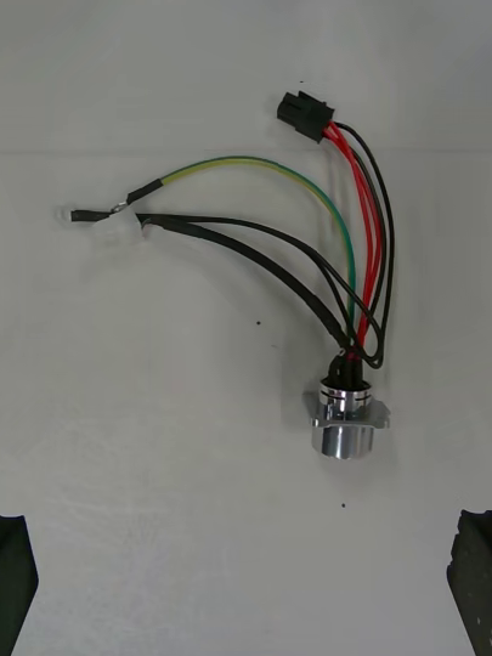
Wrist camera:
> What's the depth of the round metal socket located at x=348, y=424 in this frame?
7.6in.
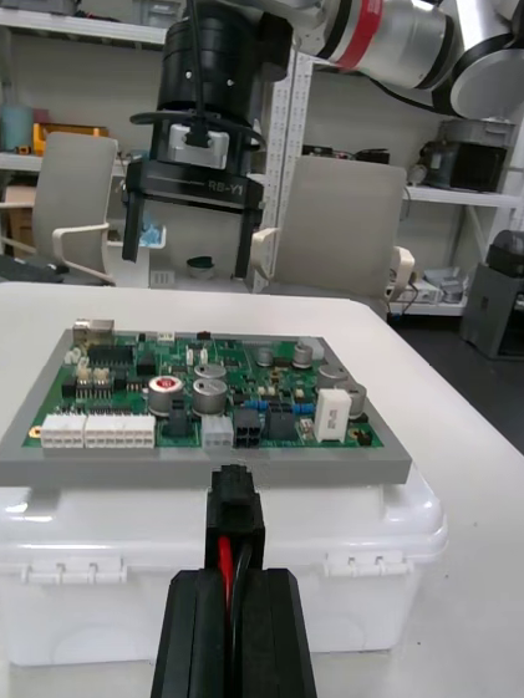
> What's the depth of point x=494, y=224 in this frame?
121.4in.
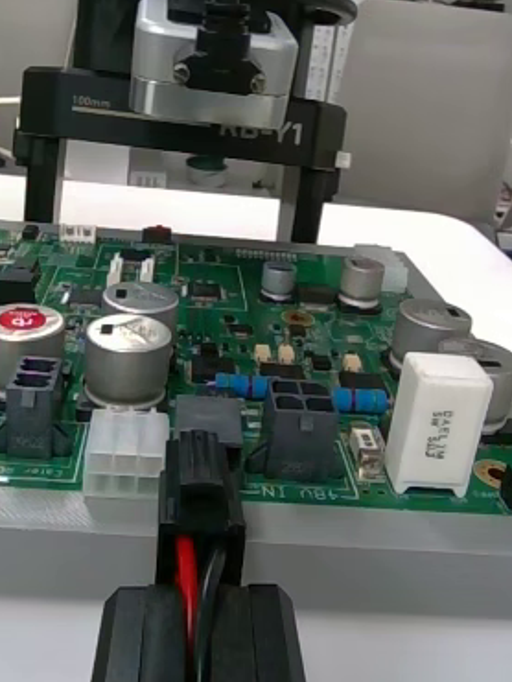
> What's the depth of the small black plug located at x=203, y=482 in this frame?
4.8in.
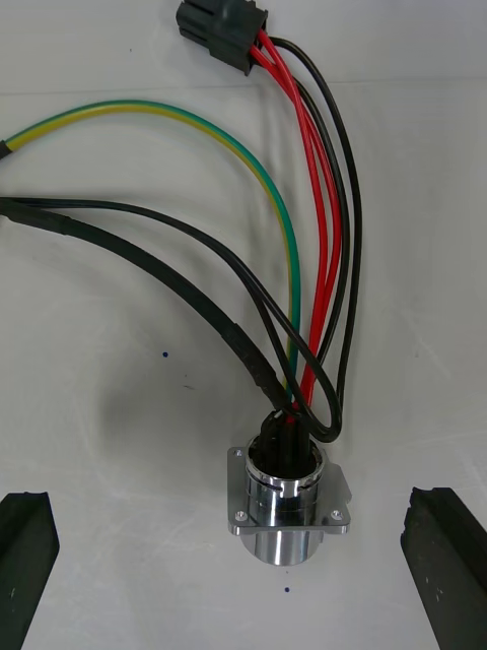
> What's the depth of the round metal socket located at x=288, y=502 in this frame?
4.2in.
